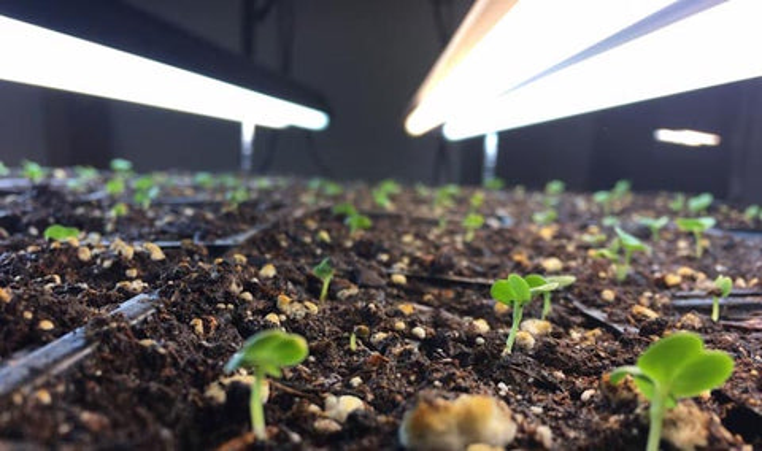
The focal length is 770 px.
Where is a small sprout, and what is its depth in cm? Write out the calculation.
Location: (267, 364)
Endpoints: (256, 439), (280, 331)
Size in the image = sqrt((280 - 256)**2 + (439 - 331)**2) = 111 px
True size ~ 2.5 cm
Distance from the camera = focal length * true size / size in the image = 770 * 2.5 / 111 = 17.3 cm
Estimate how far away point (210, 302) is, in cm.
22.7
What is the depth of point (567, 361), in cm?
21.9
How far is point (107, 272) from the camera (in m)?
0.253
